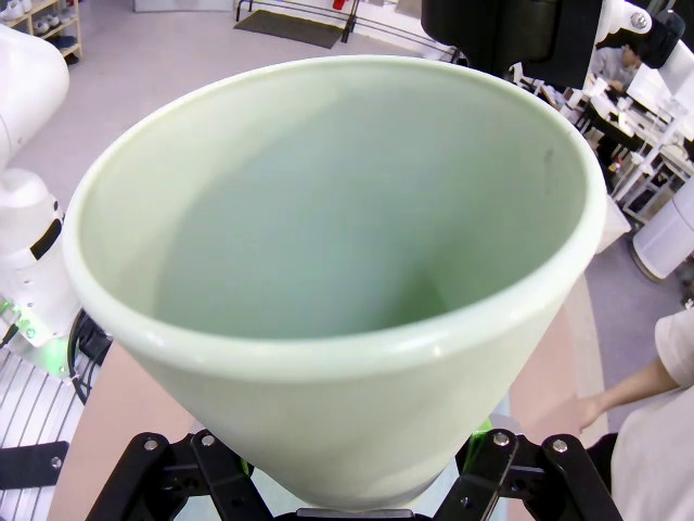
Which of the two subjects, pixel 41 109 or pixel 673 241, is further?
pixel 673 241

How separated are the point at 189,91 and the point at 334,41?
149.3 centimetres

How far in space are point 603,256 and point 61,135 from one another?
3.374m

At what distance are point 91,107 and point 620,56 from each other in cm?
363.3

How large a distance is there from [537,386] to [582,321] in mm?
1663

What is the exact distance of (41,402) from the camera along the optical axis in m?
0.419

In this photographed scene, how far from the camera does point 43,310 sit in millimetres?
423

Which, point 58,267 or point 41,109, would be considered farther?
point 58,267

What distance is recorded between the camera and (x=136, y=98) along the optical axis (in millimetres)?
1945

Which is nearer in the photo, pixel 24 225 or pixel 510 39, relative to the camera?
pixel 510 39

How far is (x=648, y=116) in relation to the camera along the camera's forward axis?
201.7cm

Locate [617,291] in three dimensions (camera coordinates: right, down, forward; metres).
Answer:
(1.665, 0.116, 2.059)

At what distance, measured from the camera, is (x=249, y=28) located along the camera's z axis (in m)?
2.807

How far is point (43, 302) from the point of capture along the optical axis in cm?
41.5

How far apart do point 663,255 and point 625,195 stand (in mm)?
581

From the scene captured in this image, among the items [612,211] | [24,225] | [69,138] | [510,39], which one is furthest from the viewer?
[612,211]

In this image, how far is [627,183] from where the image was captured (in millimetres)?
2220

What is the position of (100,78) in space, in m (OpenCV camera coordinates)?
(-1.663, -1.290, 2.010)

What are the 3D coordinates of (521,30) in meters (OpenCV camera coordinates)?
(0.072, -0.103, 0.134)

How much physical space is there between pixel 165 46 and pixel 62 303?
280.7cm

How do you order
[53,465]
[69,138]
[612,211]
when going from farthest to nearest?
[612,211] → [69,138] → [53,465]

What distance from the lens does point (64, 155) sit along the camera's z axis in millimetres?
1578

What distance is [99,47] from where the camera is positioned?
89.01 inches
